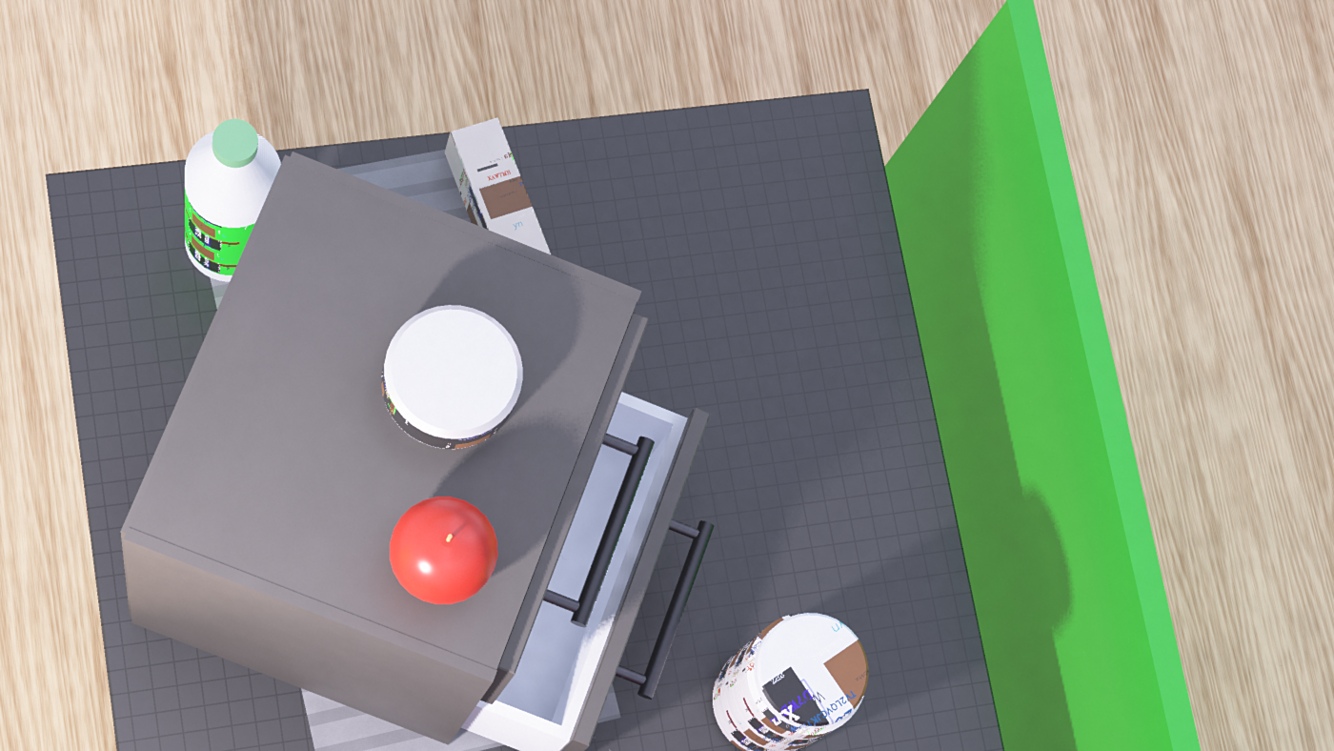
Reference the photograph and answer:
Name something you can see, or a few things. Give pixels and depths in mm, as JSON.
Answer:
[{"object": "can", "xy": [452, 376], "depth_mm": 1609}, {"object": "jar", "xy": [791, 684], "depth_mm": 1769}]

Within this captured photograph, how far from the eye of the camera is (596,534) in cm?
191.5

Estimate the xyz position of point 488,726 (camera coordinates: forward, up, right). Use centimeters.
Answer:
(182.2, -24.3, -12.4)

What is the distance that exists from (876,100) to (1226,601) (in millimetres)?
623

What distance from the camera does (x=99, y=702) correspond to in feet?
7.957

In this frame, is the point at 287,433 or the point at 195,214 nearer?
the point at 287,433

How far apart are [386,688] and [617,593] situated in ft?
0.569

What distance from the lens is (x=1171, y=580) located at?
8.665ft

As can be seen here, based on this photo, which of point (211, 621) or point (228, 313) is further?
point (211, 621)

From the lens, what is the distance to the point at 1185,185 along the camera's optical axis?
276.3 centimetres

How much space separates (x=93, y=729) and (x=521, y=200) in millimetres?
783

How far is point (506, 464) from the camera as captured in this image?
5.370 ft

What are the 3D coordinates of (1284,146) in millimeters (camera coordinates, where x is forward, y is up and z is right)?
(2796, 243, 656)

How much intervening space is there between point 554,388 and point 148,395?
1.267ft

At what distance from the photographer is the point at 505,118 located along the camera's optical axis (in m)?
2.650

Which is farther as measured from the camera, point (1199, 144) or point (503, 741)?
point (1199, 144)

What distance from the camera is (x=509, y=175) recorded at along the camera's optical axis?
1940mm

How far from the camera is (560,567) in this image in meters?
1.904
